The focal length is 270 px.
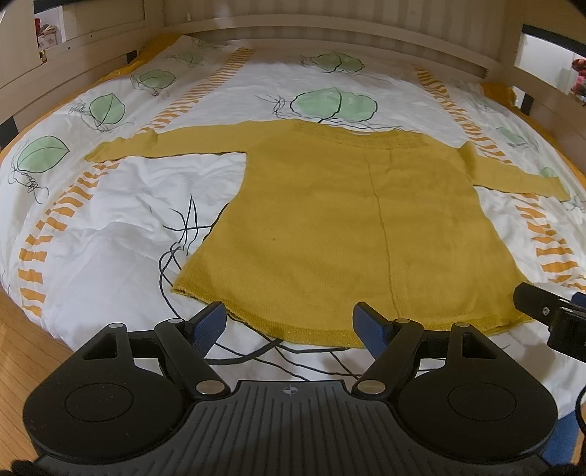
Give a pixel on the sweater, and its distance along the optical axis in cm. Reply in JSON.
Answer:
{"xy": [341, 227], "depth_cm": 32.4}

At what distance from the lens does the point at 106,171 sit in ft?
1.34

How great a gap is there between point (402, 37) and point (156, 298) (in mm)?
1461

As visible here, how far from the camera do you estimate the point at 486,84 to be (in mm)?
942

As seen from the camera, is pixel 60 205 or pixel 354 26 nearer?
pixel 60 205

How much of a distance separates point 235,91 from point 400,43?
3.125ft

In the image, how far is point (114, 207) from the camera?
329mm

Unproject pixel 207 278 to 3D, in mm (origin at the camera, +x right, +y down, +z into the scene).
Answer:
(-78, 32, 249)

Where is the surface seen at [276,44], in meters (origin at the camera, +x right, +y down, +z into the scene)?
(-0.065, -0.991, 1.071)

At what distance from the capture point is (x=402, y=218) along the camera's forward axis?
0.34 m

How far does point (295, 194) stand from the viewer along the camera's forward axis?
368mm

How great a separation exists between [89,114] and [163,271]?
61.9 centimetres

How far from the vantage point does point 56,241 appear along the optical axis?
282 millimetres

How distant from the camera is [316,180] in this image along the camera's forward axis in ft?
1.29

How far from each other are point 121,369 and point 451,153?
0.60 meters

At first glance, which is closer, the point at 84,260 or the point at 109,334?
the point at 109,334

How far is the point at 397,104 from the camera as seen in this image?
67.1cm

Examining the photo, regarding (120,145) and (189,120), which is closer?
(120,145)
